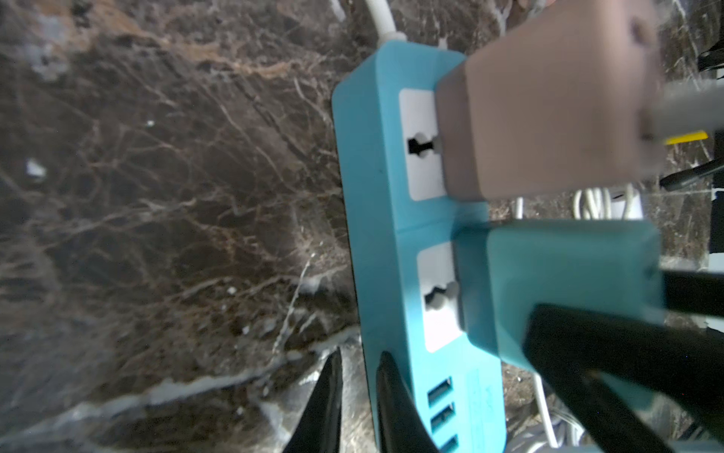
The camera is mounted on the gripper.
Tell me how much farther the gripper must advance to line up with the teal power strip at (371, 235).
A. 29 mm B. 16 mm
B. 16 mm
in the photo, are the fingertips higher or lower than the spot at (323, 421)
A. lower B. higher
B. higher
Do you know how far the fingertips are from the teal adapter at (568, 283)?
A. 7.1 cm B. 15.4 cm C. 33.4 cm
A. 7.1 cm
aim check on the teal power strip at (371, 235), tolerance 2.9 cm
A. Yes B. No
B. No
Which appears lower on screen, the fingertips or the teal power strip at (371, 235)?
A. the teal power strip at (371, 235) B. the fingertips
B. the fingertips
